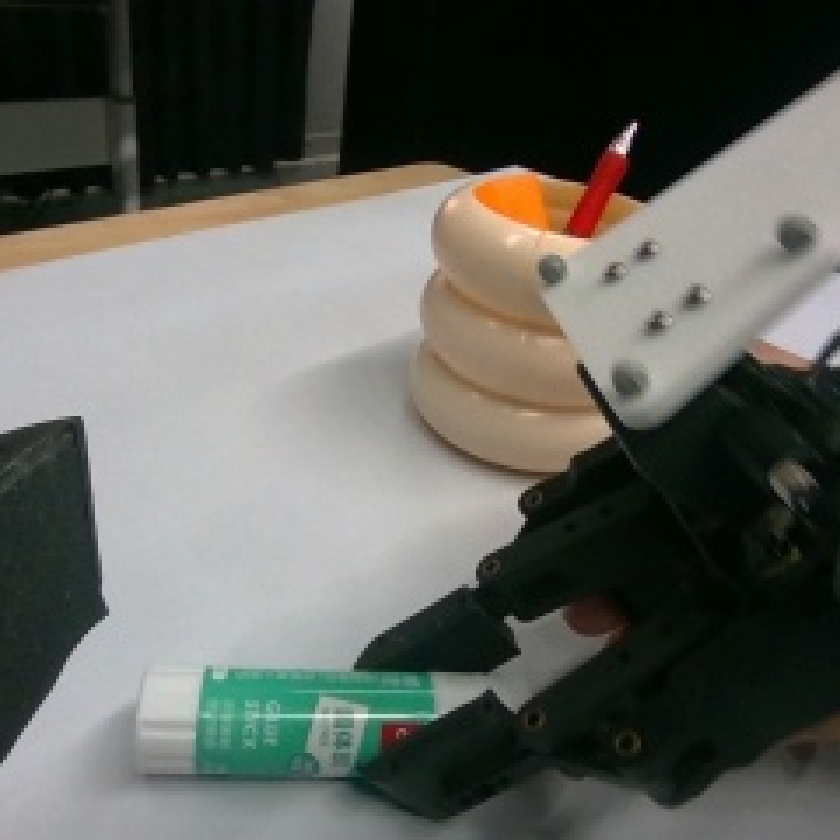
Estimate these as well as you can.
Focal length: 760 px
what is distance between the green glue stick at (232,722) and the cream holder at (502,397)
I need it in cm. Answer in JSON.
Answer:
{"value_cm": 16.5}
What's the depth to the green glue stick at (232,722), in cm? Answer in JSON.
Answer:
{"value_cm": 17.7}
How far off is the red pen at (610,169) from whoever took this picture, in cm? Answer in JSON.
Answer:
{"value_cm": 31.4}
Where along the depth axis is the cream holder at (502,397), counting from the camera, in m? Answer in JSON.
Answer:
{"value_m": 0.298}
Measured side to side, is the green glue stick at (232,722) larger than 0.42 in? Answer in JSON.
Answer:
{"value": true}
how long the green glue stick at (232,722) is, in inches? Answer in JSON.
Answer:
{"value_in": 2.6}
